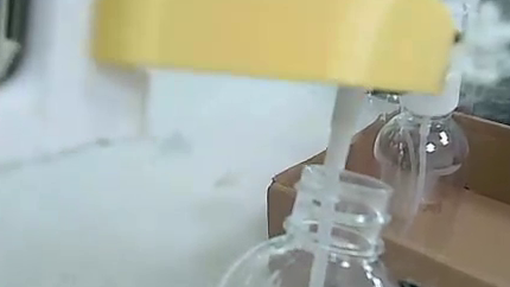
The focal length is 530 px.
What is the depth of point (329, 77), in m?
0.073
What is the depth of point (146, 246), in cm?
30.7
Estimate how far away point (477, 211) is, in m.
0.345
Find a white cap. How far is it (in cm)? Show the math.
Position in the image: (421, 104)
Edges: (411, 111), (459, 89)
Apparent size = √((459 - 411)² + (111 - 89)²) = 53 px
Actual size ≈ 2.1 cm
Distance = focal length · actual size / apparent size = 530 · 2.1 / 53 = 21.0 cm
